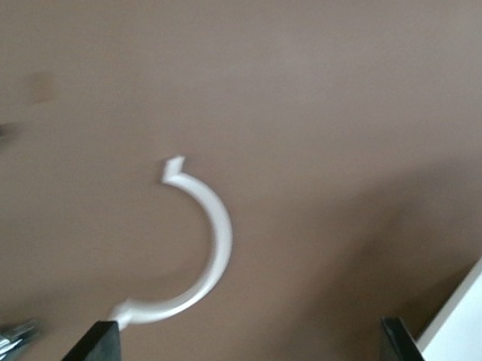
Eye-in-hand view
Prompt: From the tips of the fingers, how far forward along the approach axis is the white curved strip?
Response: About 302 mm

Prompt: L/R offset to the white curved strip from the tips?
Response: Left: 149 mm

